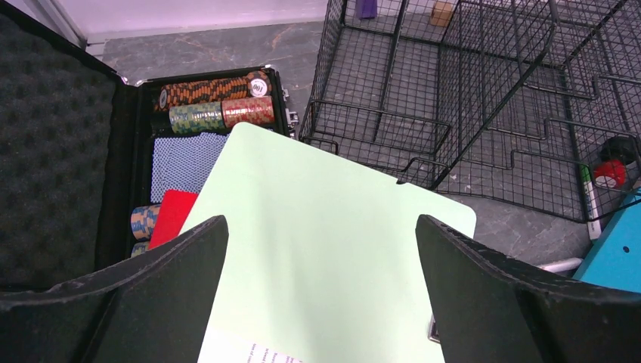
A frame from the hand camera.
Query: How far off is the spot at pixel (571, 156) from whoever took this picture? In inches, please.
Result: Measured from the camera, the spot at pixel (571, 156) is 19.3 inches away.
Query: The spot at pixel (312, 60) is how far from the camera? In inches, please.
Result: Relative to the camera, the spot at pixel (312, 60) sits at a depth of 21.6 inches.
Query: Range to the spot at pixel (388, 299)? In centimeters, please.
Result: The estimated depth of the spot at pixel (388, 299) from the camera is 34.5 centimeters.
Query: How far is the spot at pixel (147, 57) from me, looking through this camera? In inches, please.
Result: The depth of the spot at pixel (147, 57) is 21.1 inches.
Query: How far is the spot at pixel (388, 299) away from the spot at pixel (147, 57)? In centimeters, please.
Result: Between the spot at pixel (388, 299) and the spot at pixel (147, 57), the distance is 52.3 centimeters.
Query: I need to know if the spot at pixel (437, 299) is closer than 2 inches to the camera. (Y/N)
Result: N
